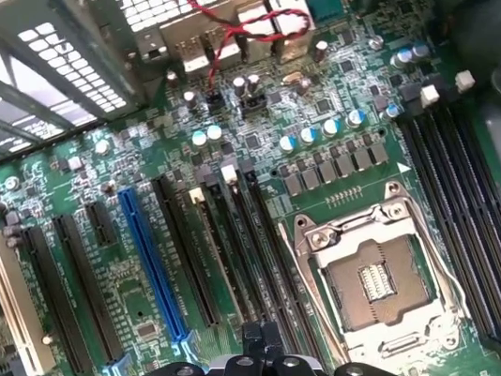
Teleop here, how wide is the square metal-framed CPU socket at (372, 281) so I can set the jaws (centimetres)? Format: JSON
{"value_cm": 7.0}
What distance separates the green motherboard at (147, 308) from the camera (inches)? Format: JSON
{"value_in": 8.5}
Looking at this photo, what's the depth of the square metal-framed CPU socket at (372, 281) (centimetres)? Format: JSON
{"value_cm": 21.1}
